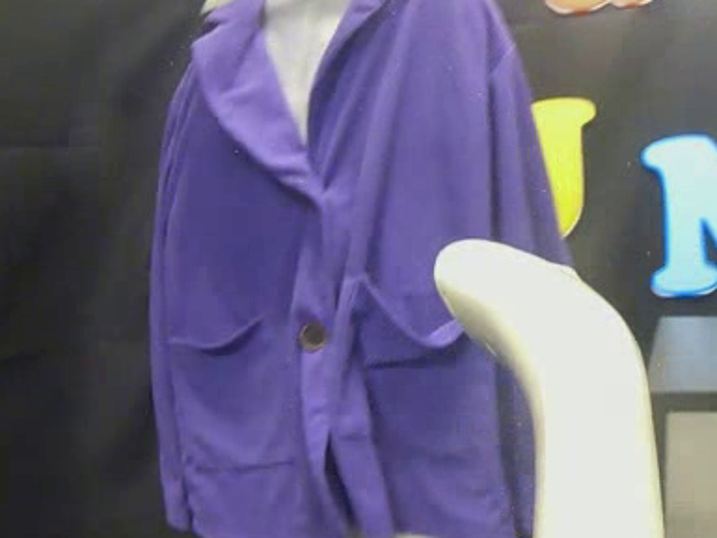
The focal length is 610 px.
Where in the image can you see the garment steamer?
[587, 533]

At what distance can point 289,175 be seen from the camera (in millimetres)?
503

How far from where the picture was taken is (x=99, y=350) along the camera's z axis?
1.02 m

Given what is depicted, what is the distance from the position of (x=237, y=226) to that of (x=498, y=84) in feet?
0.85

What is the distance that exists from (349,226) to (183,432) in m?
0.28

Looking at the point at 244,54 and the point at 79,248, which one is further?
the point at 79,248

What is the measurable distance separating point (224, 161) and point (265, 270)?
0.408 ft

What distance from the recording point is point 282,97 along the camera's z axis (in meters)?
0.55

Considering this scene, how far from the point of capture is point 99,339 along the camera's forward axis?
102.4 centimetres

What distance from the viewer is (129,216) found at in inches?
44.03

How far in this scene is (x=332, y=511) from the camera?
452mm

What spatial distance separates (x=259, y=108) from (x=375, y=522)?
1.336 ft

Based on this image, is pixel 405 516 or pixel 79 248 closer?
pixel 405 516

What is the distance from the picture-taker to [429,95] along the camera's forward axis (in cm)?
47.2

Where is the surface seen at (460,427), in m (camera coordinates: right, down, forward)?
(0.072, 0.133, 0.433)

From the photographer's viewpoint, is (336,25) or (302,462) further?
(336,25)

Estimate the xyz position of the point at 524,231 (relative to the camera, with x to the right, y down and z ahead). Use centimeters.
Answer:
(12.7, -3.4, 46.0)

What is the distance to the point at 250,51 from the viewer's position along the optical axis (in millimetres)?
569
